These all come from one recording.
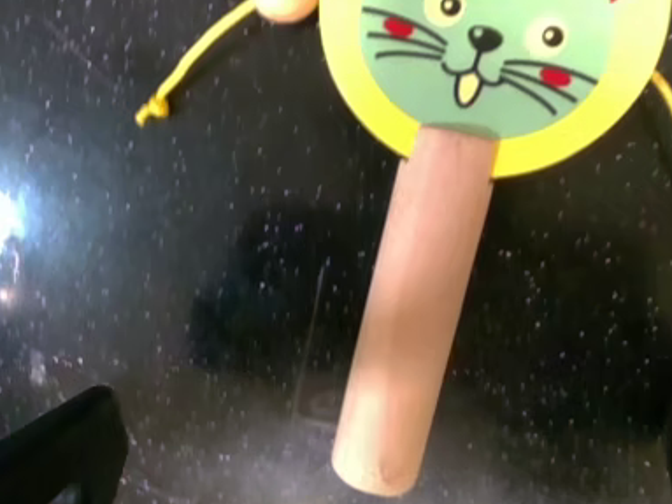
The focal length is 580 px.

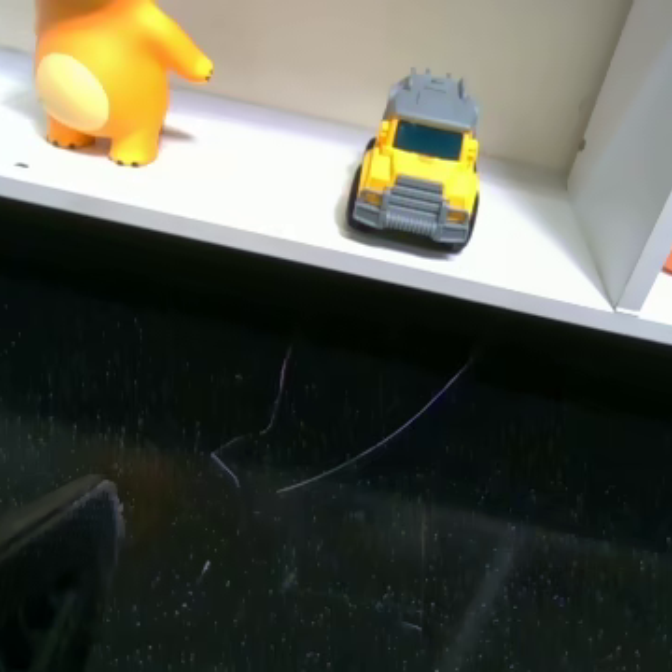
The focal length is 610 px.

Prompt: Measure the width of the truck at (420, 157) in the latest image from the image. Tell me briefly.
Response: Approximately 5.0 cm.

